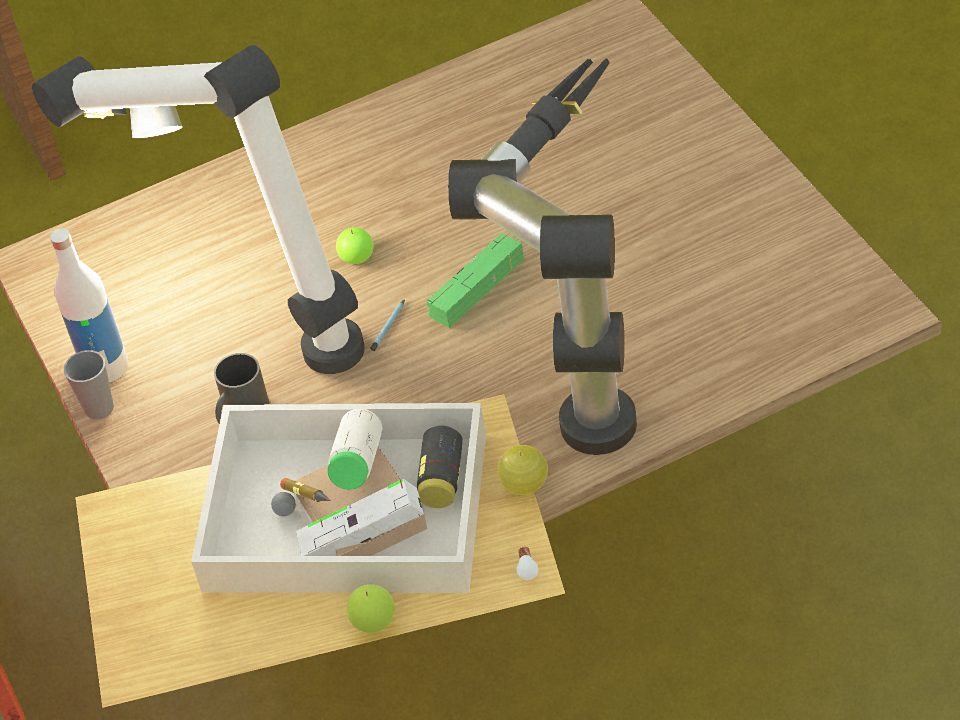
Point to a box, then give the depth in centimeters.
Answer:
(475, 280), 371.8 centimeters

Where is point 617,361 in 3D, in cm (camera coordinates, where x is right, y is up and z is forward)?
(20.0, -0.2, 335.2)

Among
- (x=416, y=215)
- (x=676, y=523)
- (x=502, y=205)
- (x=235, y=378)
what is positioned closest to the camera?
(x=502, y=205)

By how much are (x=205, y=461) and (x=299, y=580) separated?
31.5 cm

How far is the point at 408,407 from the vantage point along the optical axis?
350.3 centimetres

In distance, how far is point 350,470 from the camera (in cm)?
338.3

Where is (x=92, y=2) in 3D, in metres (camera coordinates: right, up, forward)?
(-0.902, 0.833, 5.366)

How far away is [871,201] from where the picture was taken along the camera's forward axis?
465.0 centimetres

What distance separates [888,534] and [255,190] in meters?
1.271

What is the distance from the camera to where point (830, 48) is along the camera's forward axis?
4.972m

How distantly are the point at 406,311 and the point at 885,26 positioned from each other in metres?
1.730

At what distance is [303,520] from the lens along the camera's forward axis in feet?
11.390

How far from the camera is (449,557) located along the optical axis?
3.303 metres

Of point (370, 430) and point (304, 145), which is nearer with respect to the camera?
point (370, 430)

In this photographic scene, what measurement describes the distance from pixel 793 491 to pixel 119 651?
138.5 centimetres

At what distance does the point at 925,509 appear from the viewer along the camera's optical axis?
4120mm

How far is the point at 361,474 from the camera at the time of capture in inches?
133.24

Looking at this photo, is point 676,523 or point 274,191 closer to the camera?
point 274,191
